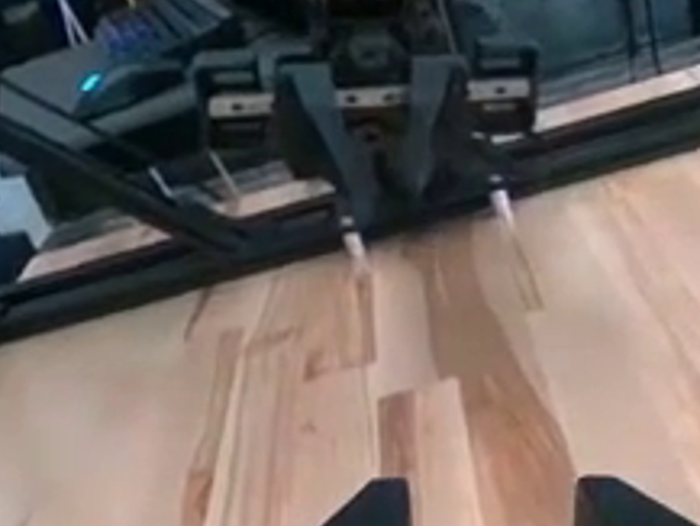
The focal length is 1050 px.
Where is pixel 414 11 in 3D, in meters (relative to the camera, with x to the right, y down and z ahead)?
(0.035, -0.131, 0.562)

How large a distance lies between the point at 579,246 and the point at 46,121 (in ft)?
2.28

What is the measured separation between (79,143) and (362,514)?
1.05m

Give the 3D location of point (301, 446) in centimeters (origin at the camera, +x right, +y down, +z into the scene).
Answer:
(-2.5, 9.7, 54.5)

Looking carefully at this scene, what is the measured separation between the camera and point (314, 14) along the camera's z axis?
0.58 m

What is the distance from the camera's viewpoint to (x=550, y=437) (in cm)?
48.4

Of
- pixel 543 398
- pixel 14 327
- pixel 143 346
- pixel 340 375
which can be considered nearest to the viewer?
pixel 543 398

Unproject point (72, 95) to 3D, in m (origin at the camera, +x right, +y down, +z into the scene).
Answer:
(-0.310, -0.186, 1.215)

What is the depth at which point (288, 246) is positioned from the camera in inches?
30.63

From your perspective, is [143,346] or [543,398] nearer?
[543,398]

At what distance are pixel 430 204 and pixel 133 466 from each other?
0.970 ft

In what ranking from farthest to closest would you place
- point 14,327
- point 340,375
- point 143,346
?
1. point 14,327
2. point 143,346
3. point 340,375

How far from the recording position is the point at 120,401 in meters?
0.66

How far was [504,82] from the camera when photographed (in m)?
0.58

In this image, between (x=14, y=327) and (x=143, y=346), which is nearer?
(x=143, y=346)

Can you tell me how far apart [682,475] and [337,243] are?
1.284ft

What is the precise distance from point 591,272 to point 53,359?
15.17 inches

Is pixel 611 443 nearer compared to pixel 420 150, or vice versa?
pixel 611 443

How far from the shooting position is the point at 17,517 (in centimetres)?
56.7

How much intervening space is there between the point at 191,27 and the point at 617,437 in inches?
38.67

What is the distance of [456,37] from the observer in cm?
57.3

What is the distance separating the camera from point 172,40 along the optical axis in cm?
130.5

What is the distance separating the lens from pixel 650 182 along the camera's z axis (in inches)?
28.59
